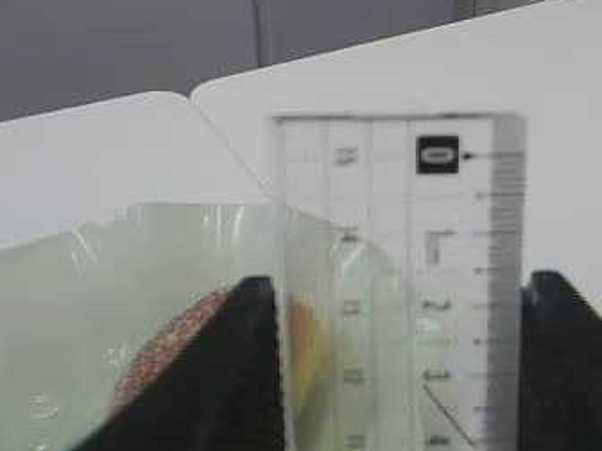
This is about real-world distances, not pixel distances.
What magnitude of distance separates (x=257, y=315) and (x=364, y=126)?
27mm

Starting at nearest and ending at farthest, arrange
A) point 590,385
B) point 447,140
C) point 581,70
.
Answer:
point 590,385, point 447,140, point 581,70

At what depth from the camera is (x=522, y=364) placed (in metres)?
0.113

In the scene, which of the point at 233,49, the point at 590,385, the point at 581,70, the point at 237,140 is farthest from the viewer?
the point at 233,49

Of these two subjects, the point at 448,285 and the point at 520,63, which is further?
the point at 520,63

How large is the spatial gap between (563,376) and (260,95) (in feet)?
1.959

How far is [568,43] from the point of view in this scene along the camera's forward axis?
0.721m

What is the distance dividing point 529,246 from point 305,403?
0.378m

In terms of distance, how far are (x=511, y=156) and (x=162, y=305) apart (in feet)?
1.104

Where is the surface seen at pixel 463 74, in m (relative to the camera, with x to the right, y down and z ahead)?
(0.128, -0.120, 0.684)

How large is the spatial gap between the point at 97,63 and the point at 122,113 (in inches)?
17.72

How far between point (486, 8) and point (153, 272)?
115.0 cm

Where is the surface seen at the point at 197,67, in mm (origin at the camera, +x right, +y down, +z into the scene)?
(-131, -202, 1125)

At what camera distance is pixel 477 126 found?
0.359 feet

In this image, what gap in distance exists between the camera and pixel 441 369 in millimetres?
121

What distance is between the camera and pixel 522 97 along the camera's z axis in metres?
0.638

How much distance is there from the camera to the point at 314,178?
0.114 meters

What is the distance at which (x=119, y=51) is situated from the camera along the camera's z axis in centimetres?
108.0

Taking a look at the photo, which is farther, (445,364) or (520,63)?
(520,63)

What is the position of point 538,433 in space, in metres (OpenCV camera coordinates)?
(0.028, 0.025, 0.106)

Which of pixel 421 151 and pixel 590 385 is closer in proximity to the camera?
pixel 590 385

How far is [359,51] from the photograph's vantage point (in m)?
0.739

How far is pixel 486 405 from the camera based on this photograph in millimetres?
122
